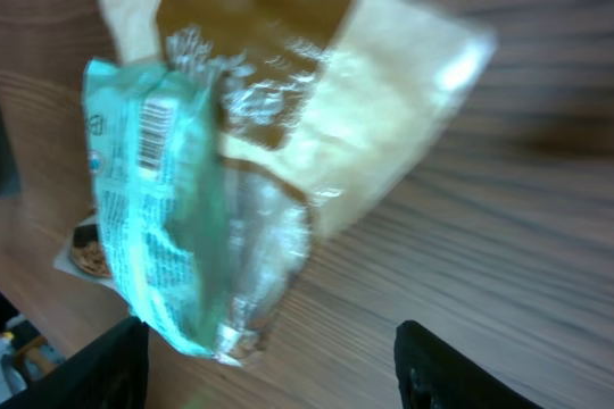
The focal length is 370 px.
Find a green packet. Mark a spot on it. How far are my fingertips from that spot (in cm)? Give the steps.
Where the fingertips would meet: pixel (280, 338), depth ≈ 9.5 cm
Green packet: pixel (156, 169), depth ≈ 13.6 cm
Forward = object depth - fingertip depth = 13.6 - 9.5 = 4.1 cm
Right of the fingertips ≈ -4.6 cm
Down from the fingertips ≈ -4.7 cm
Distance = √(forward² + right² + down²) = √(4.1² + (-4.6)² + (-4.7)²) = 7.7 cm
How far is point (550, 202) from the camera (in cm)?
11.5
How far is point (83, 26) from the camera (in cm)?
23.3
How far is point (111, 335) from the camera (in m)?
0.080
